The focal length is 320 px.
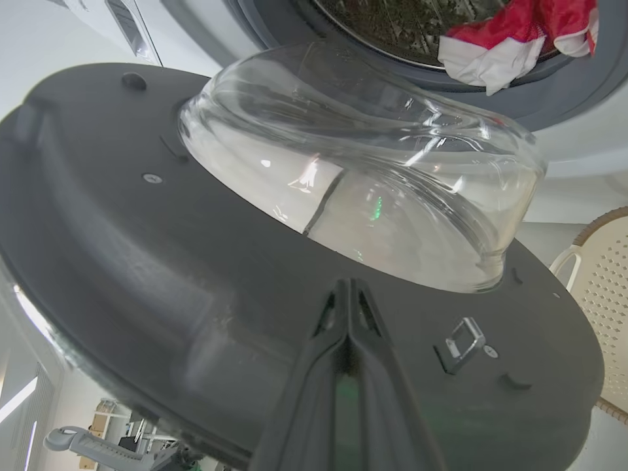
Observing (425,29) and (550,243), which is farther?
(550,243)

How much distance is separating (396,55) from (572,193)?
0.30 m

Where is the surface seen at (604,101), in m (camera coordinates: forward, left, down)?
(0.256, -0.244, -0.115)

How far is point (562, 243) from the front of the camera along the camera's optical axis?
0.56 meters

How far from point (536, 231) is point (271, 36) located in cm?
59.8

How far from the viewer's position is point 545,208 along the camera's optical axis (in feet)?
1.64

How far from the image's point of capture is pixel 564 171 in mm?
362

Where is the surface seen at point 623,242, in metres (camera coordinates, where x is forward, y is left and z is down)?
(0.393, -0.415, 0.007)

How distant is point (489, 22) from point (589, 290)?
1.207 ft

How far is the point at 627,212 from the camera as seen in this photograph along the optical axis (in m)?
0.36

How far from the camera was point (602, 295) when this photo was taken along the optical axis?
415mm

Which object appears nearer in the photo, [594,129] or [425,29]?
[594,129]

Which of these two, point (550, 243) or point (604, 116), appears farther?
point (550, 243)

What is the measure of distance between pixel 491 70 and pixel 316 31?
0.21 metres

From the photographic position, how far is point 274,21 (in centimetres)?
34.3

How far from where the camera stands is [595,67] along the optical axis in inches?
9.01

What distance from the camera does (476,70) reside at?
378 mm
